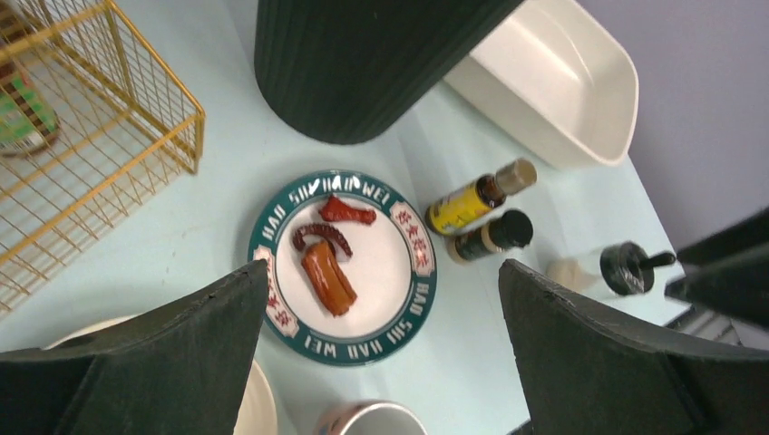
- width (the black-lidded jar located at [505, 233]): 3.3 cm
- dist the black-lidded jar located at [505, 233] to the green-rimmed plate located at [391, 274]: 12.8 cm
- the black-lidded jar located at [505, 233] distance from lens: 39.0 cm
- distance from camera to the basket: 36.2 cm
